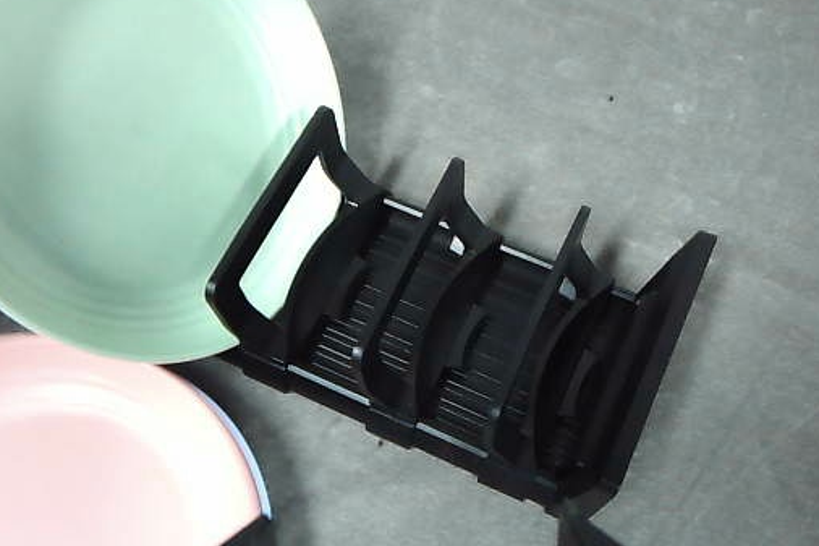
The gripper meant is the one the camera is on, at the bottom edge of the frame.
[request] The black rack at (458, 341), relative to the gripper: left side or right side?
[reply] right
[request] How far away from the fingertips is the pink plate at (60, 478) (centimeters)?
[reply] 27.6
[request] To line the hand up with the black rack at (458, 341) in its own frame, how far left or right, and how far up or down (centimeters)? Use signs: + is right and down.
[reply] (2.2, 4.7)
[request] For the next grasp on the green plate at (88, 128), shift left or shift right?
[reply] left
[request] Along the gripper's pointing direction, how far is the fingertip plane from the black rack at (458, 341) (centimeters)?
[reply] 23.0
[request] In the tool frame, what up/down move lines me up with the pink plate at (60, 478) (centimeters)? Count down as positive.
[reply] 10.3
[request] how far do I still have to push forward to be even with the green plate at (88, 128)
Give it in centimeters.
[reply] 21.7
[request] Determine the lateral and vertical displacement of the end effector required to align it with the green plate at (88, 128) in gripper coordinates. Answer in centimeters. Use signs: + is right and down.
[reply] (-13.6, -5.2)
